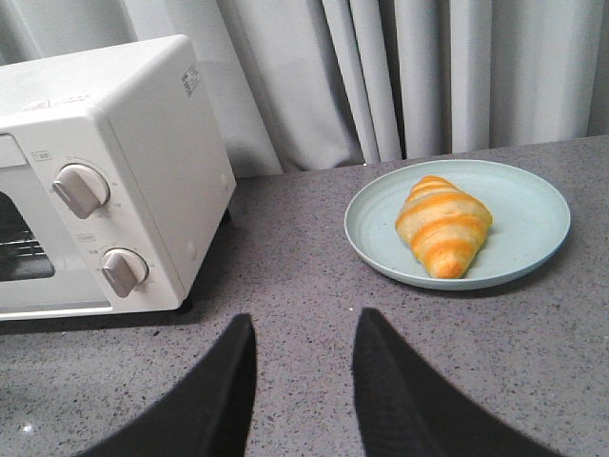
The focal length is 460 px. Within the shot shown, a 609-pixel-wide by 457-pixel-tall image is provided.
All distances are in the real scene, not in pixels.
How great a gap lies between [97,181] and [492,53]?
0.462m

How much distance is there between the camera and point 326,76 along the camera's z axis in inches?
22.67

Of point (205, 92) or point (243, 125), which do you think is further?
point (243, 125)

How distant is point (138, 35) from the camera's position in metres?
0.567

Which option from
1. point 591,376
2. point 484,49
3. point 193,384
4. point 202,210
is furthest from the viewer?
point 484,49

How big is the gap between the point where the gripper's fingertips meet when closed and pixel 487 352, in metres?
0.265

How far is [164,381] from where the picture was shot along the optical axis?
1.226 feet

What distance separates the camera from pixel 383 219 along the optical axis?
0.495 meters

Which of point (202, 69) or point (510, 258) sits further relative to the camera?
point (202, 69)

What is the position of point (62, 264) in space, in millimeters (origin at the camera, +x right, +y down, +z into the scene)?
(-207, 38, 396)

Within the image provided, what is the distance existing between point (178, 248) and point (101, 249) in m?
0.060

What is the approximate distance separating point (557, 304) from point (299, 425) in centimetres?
21.7

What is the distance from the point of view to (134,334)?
426 mm

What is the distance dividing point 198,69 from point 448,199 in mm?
276

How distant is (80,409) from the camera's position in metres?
0.366

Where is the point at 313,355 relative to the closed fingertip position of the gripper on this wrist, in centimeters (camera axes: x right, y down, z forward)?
(0.4, 7.6, 25.0)

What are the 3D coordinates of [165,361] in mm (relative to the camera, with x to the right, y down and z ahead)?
(-119, 119, 391)

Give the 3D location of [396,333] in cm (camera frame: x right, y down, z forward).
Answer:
(1.9, 2.4, 9.9)

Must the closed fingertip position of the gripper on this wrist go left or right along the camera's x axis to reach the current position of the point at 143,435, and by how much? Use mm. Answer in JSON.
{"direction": "left", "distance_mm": 24}

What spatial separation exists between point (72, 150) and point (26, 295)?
18.4 cm

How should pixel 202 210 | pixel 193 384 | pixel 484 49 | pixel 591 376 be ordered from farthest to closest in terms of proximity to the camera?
pixel 484 49
pixel 202 210
pixel 591 376
pixel 193 384

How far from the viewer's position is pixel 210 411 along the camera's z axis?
0.072 metres

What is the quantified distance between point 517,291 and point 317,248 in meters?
0.192

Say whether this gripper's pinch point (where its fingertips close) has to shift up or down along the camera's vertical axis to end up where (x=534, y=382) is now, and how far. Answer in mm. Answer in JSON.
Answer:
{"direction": "down", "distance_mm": 77}

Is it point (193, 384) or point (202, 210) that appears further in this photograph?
point (202, 210)

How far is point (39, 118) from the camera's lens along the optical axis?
318 mm

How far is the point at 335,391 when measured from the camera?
1.103 feet
